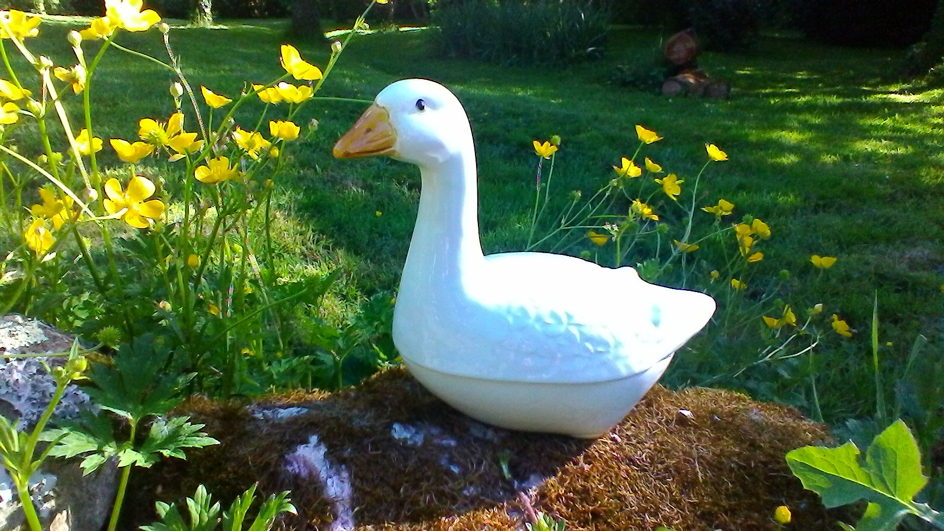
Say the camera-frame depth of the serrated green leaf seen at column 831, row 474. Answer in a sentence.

The serrated green leaf seen at column 831, row 474 is at a depth of 53.5 centimeters.

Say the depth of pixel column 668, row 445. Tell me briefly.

Pixel column 668, row 445 is at a depth of 66.2 centimeters.

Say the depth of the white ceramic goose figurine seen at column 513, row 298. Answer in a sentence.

The white ceramic goose figurine seen at column 513, row 298 is at a depth of 59.0 centimeters.

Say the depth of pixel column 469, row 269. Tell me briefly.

Pixel column 469, row 269 is at a depth of 59.8 centimeters.

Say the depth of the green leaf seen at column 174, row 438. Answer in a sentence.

The green leaf seen at column 174, row 438 is at a depth of 53.1 centimeters.

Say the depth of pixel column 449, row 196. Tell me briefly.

Pixel column 449, row 196 is at a depth of 58.6 centimeters.

